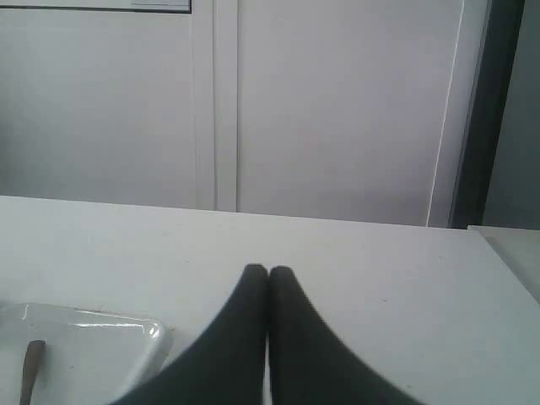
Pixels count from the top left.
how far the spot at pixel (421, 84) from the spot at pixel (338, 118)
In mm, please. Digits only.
200
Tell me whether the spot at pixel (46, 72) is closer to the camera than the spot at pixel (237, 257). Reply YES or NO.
NO
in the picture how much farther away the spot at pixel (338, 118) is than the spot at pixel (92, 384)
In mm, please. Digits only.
629
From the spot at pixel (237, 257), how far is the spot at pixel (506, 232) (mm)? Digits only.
428
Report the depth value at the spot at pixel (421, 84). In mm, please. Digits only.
963
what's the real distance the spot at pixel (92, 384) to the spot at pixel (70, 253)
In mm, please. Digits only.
302
